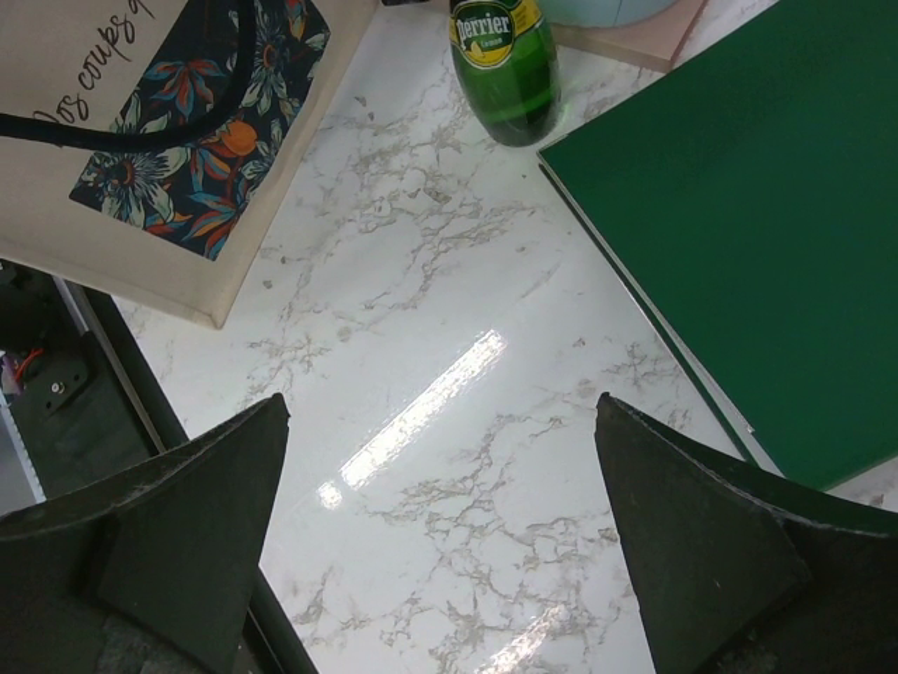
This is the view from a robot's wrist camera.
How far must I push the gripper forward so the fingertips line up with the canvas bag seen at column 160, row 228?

About 26.1 centimeters, forward only.

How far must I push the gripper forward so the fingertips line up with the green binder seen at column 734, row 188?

About 20.6 centimeters, forward only.

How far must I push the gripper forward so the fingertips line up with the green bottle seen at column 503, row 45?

About 26.3 centimeters, forward only.

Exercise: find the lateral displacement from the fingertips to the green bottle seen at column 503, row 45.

My estimate is 3.7 centimeters right.

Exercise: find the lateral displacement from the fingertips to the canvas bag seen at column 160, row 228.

Looks like 21.9 centimeters left.

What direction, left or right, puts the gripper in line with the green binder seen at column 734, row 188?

Right, judging by the image.

